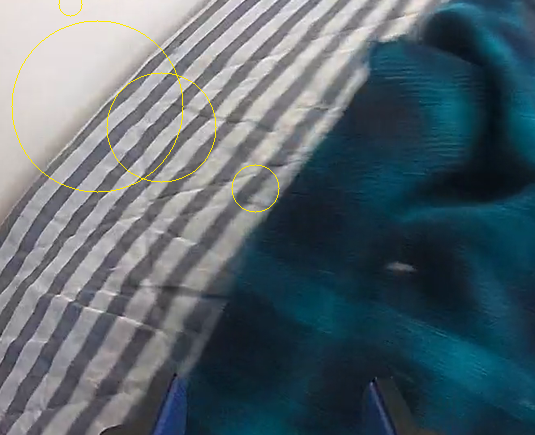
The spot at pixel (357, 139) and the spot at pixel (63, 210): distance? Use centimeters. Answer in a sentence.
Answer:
It comes to 17.1 centimetres.
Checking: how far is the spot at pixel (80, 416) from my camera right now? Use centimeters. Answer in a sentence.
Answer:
The camera is 21.1 centimetres from the spot at pixel (80, 416).
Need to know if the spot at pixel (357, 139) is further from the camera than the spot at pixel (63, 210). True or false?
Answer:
false
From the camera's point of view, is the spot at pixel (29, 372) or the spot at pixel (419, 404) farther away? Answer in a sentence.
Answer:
That would be the spot at pixel (29, 372).
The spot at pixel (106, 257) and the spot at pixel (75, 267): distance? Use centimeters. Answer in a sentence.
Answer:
My estimate is 2.0 centimetres.
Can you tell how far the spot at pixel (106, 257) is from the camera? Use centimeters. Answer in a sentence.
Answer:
It's about 25.2 centimetres away.
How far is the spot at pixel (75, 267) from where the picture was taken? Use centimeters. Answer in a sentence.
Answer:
I'd estimate 25.4 centimetres.
